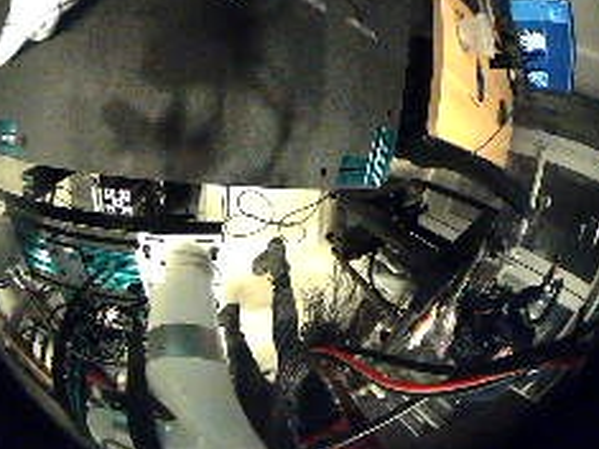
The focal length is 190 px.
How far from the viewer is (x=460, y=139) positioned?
0.353 meters

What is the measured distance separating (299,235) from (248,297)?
24.69 inches

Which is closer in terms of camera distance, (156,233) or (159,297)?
(159,297)

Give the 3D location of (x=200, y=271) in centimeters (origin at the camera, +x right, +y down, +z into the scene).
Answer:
(-15.1, 8.0, 28.3)

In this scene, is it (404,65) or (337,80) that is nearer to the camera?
(337,80)

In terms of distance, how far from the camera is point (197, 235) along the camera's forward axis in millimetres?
274

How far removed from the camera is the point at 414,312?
48.5 cm

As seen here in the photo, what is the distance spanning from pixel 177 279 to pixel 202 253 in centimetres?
5.6

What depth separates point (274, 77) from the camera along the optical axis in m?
0.143

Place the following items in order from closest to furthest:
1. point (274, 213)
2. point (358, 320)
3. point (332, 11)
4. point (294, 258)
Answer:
point (332, 11) < point (274, 213) < point (294, 258) < point (358, 320)

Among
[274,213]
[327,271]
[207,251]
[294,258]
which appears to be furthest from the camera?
[327,271]

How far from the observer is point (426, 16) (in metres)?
0.277

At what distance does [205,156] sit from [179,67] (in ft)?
0.282

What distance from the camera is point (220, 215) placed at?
1.059 metres

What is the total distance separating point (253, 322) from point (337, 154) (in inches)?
69.65

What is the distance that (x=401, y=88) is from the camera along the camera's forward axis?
0.672ft

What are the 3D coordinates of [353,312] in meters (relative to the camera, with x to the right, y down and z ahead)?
(0.595, 1.028, 2.152)

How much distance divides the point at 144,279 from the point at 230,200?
2.672 feet

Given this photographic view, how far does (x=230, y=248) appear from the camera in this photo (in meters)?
1.201

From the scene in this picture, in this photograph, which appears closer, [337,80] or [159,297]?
[337,80]

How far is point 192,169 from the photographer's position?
0.159 m

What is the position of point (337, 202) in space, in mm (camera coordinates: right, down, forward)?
(230, -124, 1137)

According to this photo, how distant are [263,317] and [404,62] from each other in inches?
73.16
